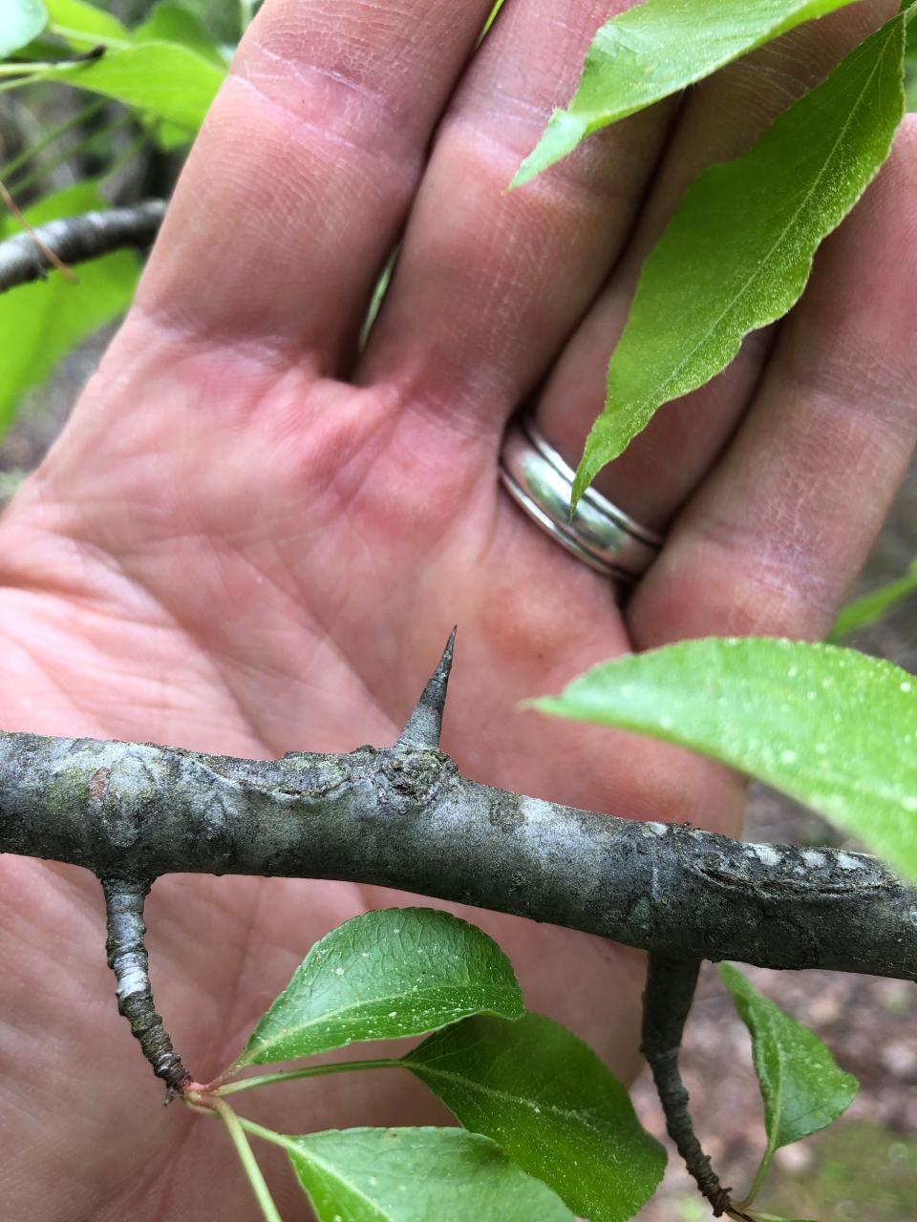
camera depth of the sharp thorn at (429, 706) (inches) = 4.8
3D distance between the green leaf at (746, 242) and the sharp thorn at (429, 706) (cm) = 5.2
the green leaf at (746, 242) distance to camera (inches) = 4.7
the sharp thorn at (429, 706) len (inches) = 0.5
